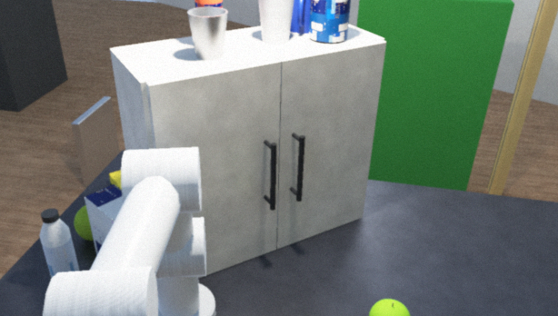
[request] Ranking the cup at (208, 32) and the surface at (144, 300) by distance from the camera, which comes out farther?
[reply] The cup at (208, 32).
[request] is the surface at (316, 175) behind the surface at (205, 14) depth-wise
[reply] Yes.
[request] How much is the distance from the cup at (208, 32) to the surface at (316, 175)?
[reply] 14.7 inches.
[request] Need depth of the bottle at (57, 243) from the camera.
[reply] 36.2 inches.
[request] Calculate the distance from the can at (330, 9) to the surface at (244, 288).
[reply] 21.6 inches.
[request] What distance separates the can at (330, 9) from the camera?
[reply] 35.3 inches.
[request] From where the camera sits, does the surface at (84, 213) lie nearer than the surface at (136, 148)?
[reply] No.
